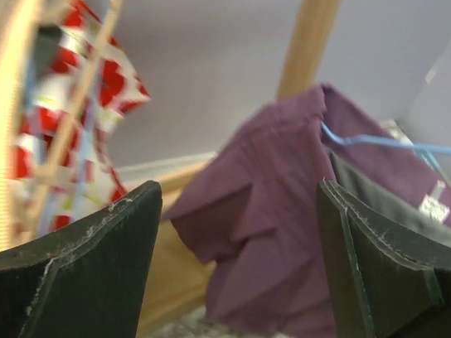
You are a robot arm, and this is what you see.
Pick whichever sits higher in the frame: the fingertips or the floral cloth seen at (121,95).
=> In the frame, the floral cloth seen at (121,95) appears higher than the fingertips.
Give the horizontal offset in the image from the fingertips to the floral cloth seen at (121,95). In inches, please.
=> From here, 7.3 in to the left.
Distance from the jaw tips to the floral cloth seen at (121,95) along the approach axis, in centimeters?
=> 30.3 cm more.
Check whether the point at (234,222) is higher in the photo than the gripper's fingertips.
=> No.
